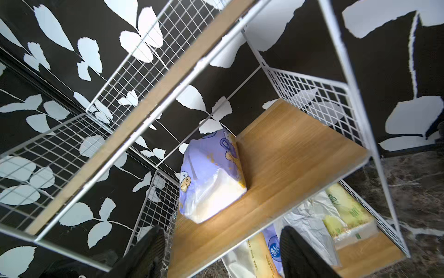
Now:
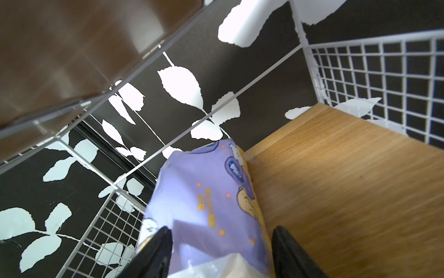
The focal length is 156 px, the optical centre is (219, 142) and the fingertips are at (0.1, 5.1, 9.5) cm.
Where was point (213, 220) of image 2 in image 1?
[213, 161]
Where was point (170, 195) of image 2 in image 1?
[194, 156]
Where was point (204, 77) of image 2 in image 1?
[204, 89]
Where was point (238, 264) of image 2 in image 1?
[223, 173]
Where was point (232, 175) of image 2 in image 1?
[223, 146]
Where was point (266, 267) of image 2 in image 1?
[237, 178]
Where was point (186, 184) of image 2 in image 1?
[200, 151]
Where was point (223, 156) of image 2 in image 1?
[218, 138]
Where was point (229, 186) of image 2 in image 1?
[221, 151]
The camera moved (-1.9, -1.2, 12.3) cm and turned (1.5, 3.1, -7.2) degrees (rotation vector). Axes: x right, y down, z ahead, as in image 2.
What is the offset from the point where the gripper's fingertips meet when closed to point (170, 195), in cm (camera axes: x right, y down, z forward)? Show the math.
In image 1: (194, 156)
Lens distortion: small, but non-square pixels can throw off triangulation
Estimated depth ~ 12.0 cm
Right of the camera ~ -3.8 cm
Down from the camera ~ 3.8 cm
From the fingertips = (right, down, depth) - fingertips = (-3.8, 3.8, 12.0) - (0.1, 5.1, 9.5) = (-3.9, -1.3, 2.5) cm
If I closed now, would that point be between the fingertips? no
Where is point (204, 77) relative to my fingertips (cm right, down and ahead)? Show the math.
In image 1: (204, 89)
Lens distortion: small, but non-square pixels can throw off triangulation
Estimated depth ~ 28.1 cm
Right of the camera ~ -2.7 cm
Down from the camera ~ -11.1 cm
From the fingertips = (right, down, depth) - fingertips = (-2.7, -11.1, 28.1) - (0.1, 5.1, 9.5) = (-2.8, -16.2, 18.6) cm
If I closed now, would that point be between the fingertips? no
